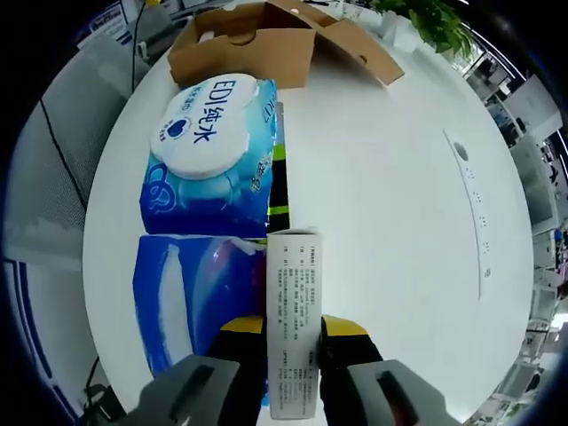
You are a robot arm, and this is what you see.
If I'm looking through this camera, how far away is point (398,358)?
14.0 cm

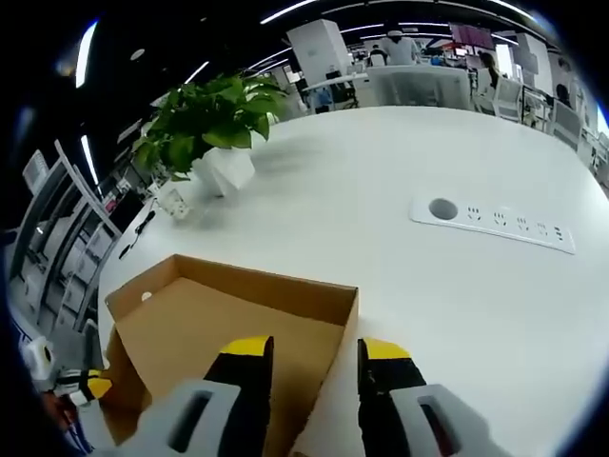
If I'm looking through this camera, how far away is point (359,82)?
201.9 cm

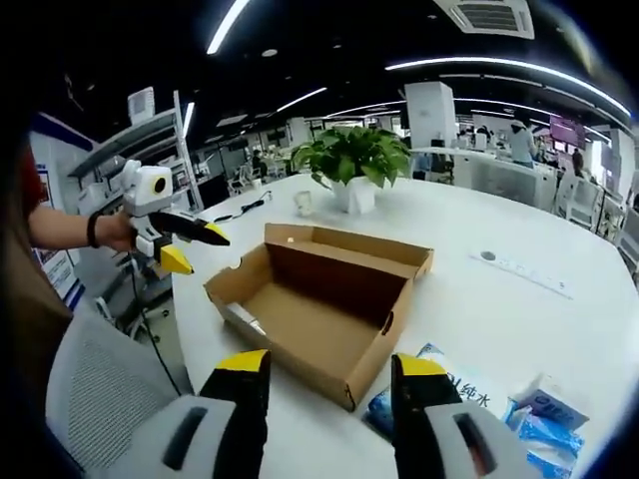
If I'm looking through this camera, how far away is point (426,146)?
432.5 cm

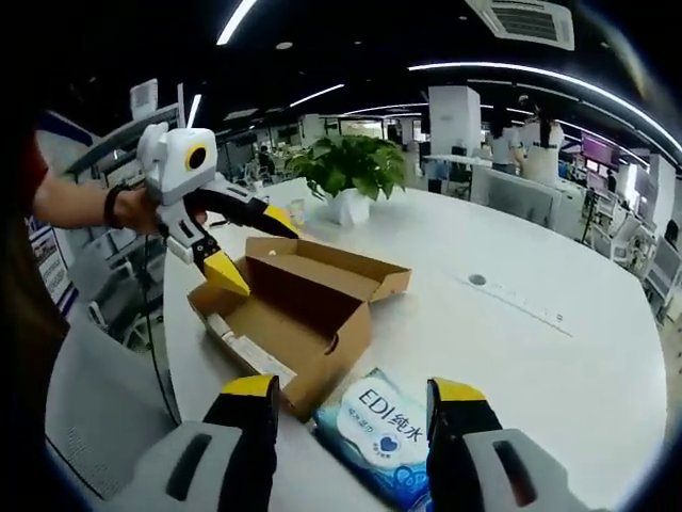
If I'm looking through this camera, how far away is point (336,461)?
19.0 cm

